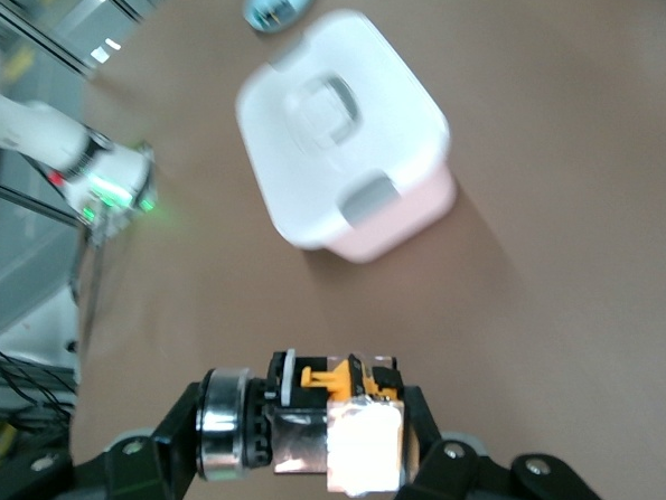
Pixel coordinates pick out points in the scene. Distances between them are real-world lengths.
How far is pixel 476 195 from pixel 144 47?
1.160 metres

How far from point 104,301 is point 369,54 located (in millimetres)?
731

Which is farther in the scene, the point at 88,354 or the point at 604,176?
the point at 88,354

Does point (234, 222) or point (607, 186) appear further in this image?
point (234, 222)

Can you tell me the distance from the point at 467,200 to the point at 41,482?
56.4cm

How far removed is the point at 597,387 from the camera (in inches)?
17.35

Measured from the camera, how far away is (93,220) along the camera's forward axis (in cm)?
100.2

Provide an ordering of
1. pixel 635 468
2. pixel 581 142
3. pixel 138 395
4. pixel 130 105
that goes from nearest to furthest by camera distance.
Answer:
pixel 635 468 → pixel 581 142 → pixel 138 395 → pixel 130 105

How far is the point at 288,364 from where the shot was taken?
14.2 centimetres

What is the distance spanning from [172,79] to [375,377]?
3.875 feet

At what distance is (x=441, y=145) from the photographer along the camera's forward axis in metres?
0.469

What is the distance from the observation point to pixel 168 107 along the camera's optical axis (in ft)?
3.547

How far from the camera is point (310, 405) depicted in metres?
0.128

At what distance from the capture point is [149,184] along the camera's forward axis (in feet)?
3.269

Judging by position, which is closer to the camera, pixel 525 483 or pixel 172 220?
pixel 525 483

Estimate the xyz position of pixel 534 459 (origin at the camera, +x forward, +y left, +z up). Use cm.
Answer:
(10.6, -5.0, -5.2)

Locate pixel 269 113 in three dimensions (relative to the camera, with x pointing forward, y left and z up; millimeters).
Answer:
(621, 92, 196)

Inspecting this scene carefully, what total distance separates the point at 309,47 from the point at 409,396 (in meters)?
0.607

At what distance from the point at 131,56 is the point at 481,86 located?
1119mm

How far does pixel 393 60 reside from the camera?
21.15 inches

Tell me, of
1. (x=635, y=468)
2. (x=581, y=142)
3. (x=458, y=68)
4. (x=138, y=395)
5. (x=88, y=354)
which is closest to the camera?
(x=635, y=468)

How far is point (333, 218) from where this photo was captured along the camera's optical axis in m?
0.496

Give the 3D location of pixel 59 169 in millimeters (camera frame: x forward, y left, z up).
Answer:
(914, 578, 171)
